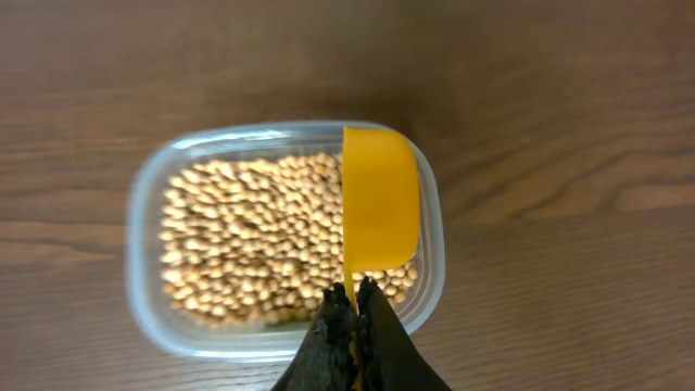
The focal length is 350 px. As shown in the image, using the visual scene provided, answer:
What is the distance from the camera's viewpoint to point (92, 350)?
0.239 m

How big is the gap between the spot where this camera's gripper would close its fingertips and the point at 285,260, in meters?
0.111

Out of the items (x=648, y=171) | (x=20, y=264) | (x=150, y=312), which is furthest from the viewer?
(x=648, y=171)

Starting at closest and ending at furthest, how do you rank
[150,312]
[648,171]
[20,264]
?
[150,312]
[20,264]
[648,171]

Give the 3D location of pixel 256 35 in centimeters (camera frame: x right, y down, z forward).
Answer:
(-6.8, -12.4, 27.5)

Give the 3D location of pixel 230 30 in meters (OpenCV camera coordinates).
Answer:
(-0.089, -0.128, 0.275)

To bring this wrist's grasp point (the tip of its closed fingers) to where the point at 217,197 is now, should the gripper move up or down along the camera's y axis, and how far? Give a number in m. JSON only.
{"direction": "up", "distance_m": 0.033}

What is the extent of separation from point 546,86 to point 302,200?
8.43 inches

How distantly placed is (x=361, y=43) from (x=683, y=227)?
27.9cm

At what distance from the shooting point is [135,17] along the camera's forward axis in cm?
27.5

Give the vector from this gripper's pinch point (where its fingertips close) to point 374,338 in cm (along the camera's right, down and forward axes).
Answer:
(0.6, -0.7, -2.6)

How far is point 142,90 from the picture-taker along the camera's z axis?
26.6cm

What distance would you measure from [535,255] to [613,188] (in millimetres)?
81

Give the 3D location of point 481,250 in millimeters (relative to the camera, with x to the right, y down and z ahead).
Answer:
(99, 41, 254)

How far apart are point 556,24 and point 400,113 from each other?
150mm

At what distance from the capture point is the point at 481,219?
0.257 metres

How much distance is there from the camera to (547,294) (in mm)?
250

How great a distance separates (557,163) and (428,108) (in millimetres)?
106

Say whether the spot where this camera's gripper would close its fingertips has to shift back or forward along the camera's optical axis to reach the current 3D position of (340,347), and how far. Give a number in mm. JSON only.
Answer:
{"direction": "back", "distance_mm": 24}

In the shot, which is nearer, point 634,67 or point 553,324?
point 553,324

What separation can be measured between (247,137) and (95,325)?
17.9 centimetres

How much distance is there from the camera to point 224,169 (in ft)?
0.663

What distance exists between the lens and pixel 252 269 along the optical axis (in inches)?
7.69

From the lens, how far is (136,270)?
0.176 m

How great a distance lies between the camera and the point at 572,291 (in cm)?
25.1

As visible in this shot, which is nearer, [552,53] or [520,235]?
[520,235]
